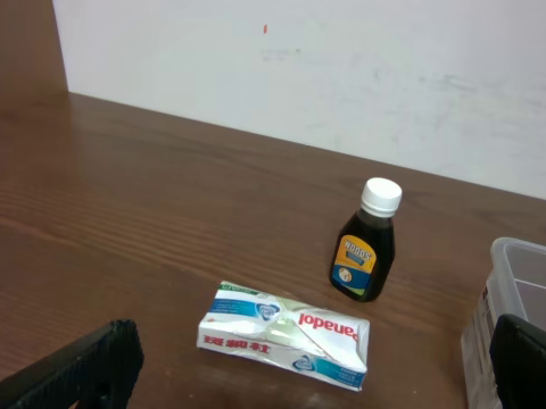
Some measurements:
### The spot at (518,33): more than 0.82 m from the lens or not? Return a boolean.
false

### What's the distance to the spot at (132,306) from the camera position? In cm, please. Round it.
31 cm

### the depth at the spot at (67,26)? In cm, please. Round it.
65 cm

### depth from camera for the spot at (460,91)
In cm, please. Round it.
51 cm

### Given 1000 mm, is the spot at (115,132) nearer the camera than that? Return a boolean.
true

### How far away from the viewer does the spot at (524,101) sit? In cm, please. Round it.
49 cm

